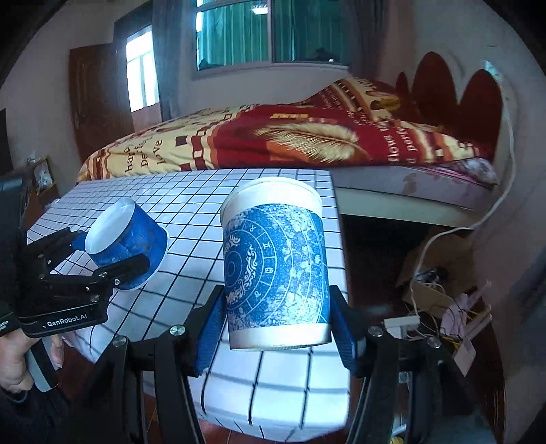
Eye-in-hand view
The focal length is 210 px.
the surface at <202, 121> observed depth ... 82.0 cm
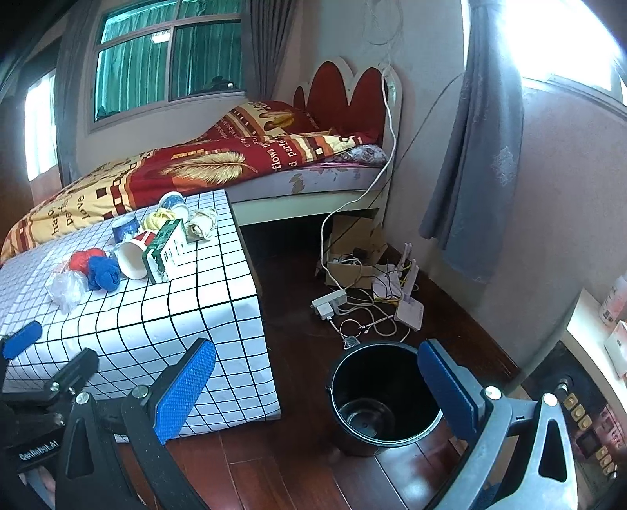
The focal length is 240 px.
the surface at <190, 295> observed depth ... 30.3 cm
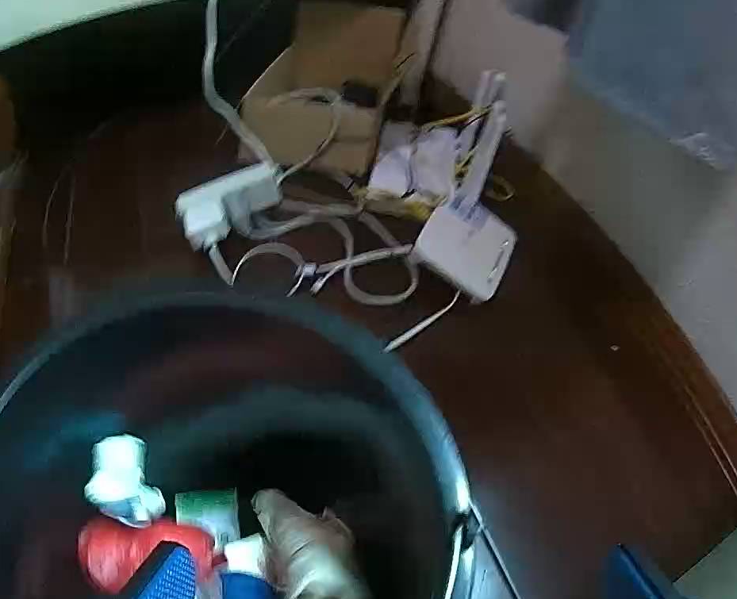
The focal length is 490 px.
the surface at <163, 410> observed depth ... 29.2 cm
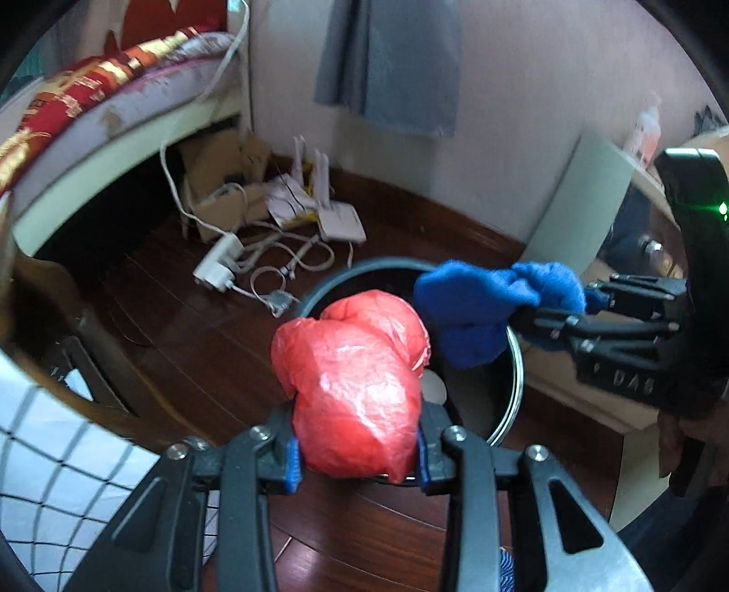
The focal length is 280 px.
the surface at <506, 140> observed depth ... 48.3 cm
